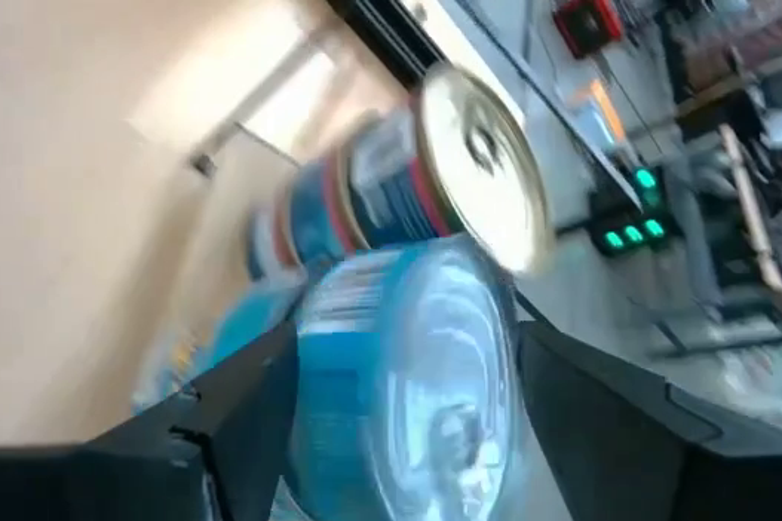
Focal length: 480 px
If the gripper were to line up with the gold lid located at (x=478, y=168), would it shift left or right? right
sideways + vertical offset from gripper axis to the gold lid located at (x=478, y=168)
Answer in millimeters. right by 39 mm, up by 26 mm
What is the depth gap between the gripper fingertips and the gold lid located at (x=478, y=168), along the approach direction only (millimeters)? roughly 94 mm
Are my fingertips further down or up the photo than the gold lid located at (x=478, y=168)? down
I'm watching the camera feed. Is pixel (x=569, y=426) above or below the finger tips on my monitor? below
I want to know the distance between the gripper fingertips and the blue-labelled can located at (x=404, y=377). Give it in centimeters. roughly 0.7 cm
